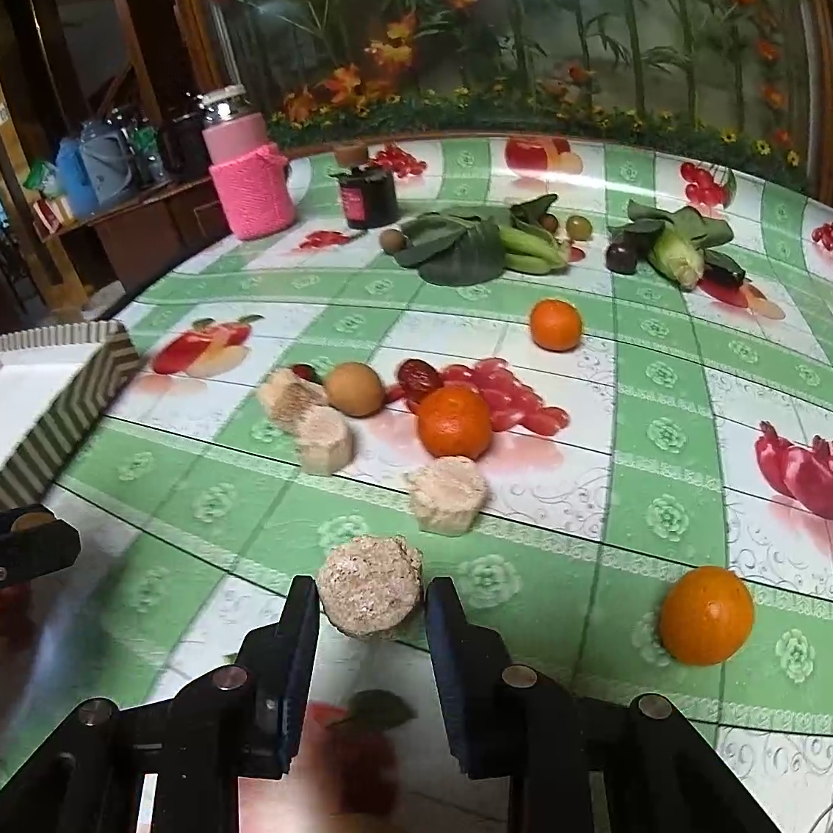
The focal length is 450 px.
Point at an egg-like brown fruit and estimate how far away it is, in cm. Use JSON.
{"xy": [355, 389], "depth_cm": 20.9}
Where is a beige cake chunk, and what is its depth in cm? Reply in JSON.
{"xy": [372, 596], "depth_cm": 10.8}
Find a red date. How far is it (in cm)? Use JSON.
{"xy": [419, 378], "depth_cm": 21.3}
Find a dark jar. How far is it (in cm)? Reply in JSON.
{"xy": [368, 195], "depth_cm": 37.9}
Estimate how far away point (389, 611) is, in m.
0.106
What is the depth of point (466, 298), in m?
0.283
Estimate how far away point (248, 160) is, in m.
0.378
